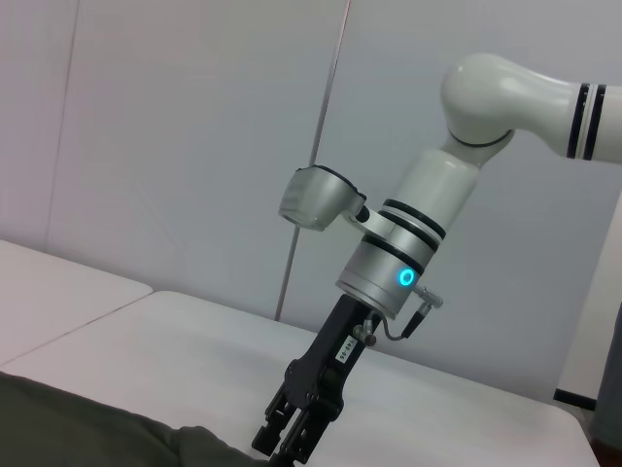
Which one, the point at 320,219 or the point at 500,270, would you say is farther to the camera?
the point at 500,270

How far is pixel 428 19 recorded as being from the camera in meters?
0.720

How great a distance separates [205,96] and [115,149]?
15.1 cm

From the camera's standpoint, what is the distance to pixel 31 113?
837 mm

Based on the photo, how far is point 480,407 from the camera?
0.693 metres

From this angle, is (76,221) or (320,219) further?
(76,221)

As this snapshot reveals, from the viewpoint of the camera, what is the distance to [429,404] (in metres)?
0.669

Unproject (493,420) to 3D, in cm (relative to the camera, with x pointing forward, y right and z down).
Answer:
(66.5, 21.0, 20.4)

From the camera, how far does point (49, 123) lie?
835mm

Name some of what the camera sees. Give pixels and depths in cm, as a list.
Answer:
- cloth [79, 429]: 46.8 cm

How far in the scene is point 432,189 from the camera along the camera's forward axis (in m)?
0.467

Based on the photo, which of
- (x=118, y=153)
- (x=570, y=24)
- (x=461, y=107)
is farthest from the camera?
(x=118, y=153)

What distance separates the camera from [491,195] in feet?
2.436

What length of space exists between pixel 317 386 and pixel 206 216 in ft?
1.381

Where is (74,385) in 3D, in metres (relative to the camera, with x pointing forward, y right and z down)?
(0.544, -0.209, 0.135)

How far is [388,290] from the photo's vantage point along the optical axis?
1.477 ft

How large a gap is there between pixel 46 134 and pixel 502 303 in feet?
2.171

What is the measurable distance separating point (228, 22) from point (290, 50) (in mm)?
88
